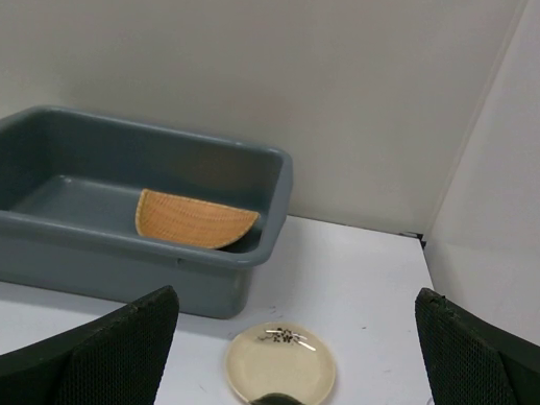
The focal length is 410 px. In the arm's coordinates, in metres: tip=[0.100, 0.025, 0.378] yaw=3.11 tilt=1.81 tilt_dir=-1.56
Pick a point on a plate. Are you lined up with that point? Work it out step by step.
Plate: at (279, 368)
Going straight down, the gripper lands: below the image
Error right in the image ≈ 0.018 m
Error up in the image ≈ 0.245 m
Image right, in the arm's axes = (cos(yaw), sin(yaw)) = (cos(3.11), sin(3.11)) = (-1.000, 0.032)
Image up, in the arm's axes = (-sin(yaw), cos(yaw)) = (-0.032, -1.000)
Move = error right × image right + error up × image up = 0.018 × (-1.000, 0.032) + 0.245 × (-0.032, -1.000) = (-0.026, -0.244) m
Goal = tip + move = (0.100, 0.025) + (-0.026, -0.244) = (0.074, -0.219) m
Distance to move = √((-0.026)² + (-0.244)²) = 0.245 m
Lined up (within 0.02 m)? 0.245 ≥ 0.02, so no
